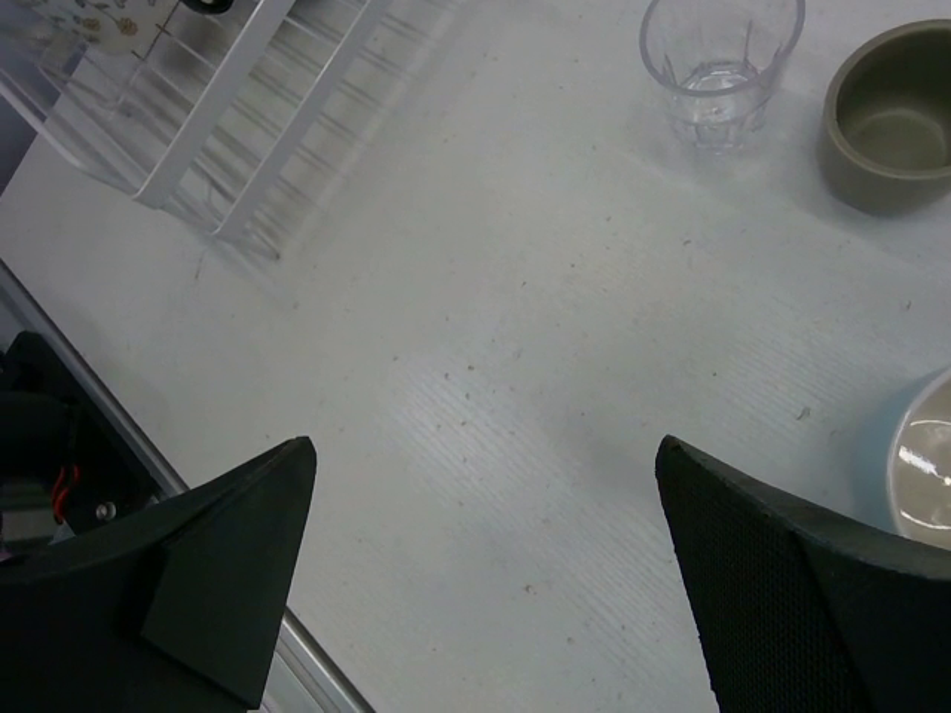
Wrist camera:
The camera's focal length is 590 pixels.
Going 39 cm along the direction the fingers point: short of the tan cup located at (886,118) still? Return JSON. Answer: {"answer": false}
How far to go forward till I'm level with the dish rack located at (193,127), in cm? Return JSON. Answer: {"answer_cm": 20.0}
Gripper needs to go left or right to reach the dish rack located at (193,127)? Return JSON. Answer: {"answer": "left"}
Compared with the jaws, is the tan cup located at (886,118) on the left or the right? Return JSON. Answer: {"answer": "right"}
